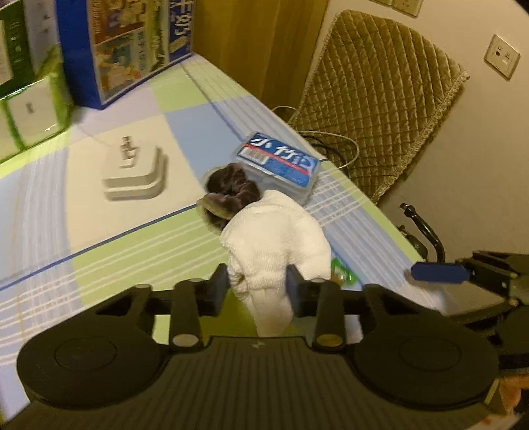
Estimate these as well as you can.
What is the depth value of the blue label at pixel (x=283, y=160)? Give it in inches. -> 9.6 inches
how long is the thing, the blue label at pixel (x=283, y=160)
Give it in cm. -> 7.5 centimeters
